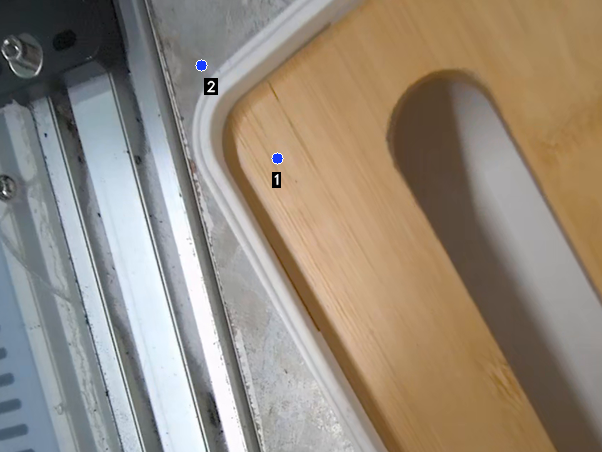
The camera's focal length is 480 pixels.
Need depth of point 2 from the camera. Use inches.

8.8in

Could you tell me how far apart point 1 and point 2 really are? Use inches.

3.0in

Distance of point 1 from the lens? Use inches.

6.5in

